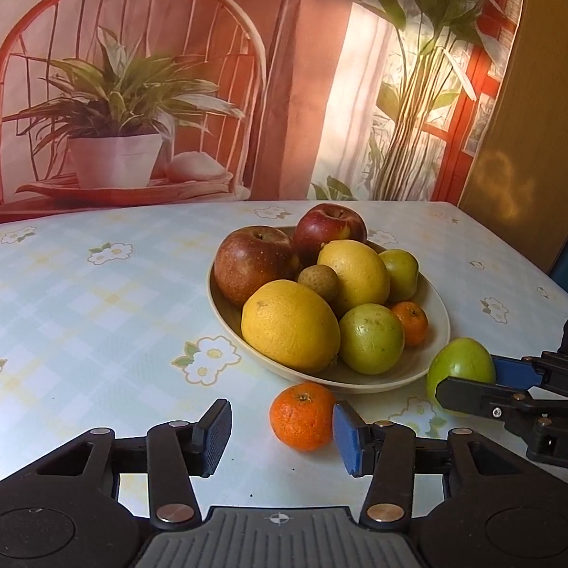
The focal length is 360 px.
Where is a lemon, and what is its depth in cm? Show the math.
Location: (288, 322)
Edge pixels: (246, 301), (339, 348)
Size in the image = √((339 − 246)² + (348 − 301)²) = 104 px
True size ≈ 6.0 cm
Distance = focal length × true size ÷ size in the image = 360 × 6.0 ÷ 104 = 20.8 cm
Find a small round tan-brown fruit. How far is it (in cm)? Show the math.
Location: (320, 279)
Edge pixels: (305, 268), (339, 291)
Size in the image = √((339 − 305)² + (291 − 268)²) = 41 px
True size ≈ 2.7 cm
Distance = focal length × true size ÷ size in the image = 360 × 2.7 ÷ 41 = 23.7 cm
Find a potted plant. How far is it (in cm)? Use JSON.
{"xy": [115, 112], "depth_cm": 37.0}
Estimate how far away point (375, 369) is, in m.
0.22
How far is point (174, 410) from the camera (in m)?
0.20
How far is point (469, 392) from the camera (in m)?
0.16
